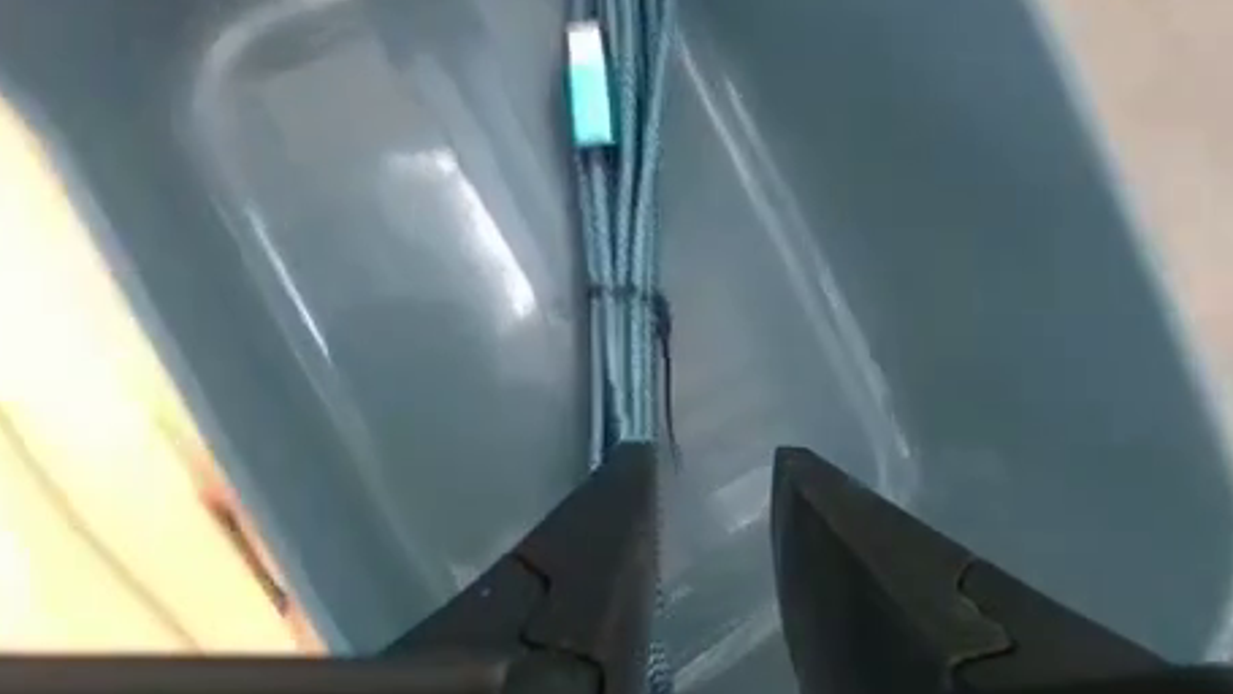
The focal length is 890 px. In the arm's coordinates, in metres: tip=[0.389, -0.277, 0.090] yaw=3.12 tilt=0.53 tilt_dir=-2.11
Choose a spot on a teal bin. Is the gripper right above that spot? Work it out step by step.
Teal bin: pixel (256, 12)
Going straight down, the gripper lands at: (565, 451)
Gap right in the picture ≈ -0.068 m
Gap up in the picture ≈ 0.093 m
Picture right, in the arm's axes = (cos(yaw), sin(yaw)) = (cos(3.12), sin(3.12)) = (-1.000, 0.022)
Picture up, in the arm's axes = (-sin(yaw), cos(yaw)) = (-0.022, -1.000)
Move = gap right × picture right + gap up × picture up = -0.068 × (-1.000, 0.022) + 0.093 × (-0.022, -1.000) = (0.066, -0.094) m
Goal = tip + move = (0.389, -0.277) + (0.066, -0.094) = (0.455, -0.371) m
Length of the move = √(0.066² + (-0.094)²) = 0.115 m
Lined up (within 0.02 m)? 0.115 ≥ 0.02, so no
